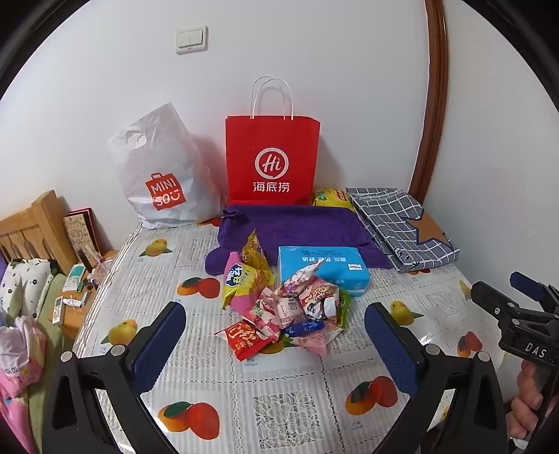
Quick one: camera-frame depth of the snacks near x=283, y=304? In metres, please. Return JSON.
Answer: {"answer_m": 0.308}
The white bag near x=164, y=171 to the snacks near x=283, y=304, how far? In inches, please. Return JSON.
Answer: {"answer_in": 15.5}
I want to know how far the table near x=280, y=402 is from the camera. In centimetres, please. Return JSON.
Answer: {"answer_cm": 22.0}
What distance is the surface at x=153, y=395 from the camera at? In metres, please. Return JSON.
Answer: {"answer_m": 0.202}
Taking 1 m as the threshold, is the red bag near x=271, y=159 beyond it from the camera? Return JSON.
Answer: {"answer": false}
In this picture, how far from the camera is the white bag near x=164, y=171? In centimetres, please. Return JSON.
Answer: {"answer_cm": 43.5}
